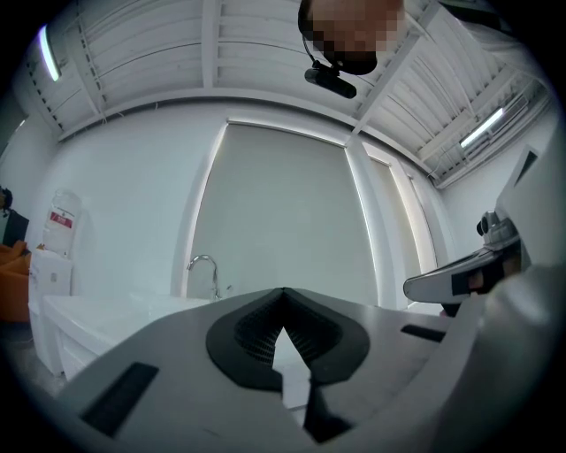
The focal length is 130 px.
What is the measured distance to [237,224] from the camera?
0.92 metres

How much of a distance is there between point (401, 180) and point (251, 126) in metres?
2.32

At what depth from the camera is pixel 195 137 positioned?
0.91 metres

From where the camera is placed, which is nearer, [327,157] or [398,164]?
[327,157]

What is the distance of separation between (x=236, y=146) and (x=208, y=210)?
0.73 meters

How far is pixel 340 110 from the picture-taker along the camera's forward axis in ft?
4.49

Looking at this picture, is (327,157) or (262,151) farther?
(327,157)

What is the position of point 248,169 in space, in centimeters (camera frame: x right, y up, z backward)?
(-30.7, 49.7, -111.2)

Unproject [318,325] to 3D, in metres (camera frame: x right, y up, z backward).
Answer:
(0.021, -0.059, -0.067)

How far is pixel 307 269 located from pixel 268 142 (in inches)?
50.88

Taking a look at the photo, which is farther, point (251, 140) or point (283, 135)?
point (283, 135)

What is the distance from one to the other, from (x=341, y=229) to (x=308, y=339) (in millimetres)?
1159

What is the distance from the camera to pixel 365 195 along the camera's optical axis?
4.219ft

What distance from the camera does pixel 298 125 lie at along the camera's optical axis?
1.37m

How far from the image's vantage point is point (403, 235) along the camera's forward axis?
4.410ft

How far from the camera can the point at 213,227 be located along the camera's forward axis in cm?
87.5

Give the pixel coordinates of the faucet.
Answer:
(214, 273)

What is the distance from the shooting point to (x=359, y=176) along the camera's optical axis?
1379mm
